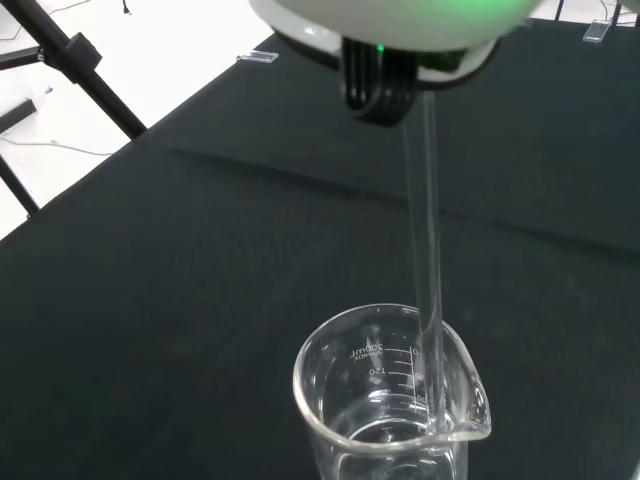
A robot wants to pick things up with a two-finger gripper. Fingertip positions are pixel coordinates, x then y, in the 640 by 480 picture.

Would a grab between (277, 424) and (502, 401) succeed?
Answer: Yes

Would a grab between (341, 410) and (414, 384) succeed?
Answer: No

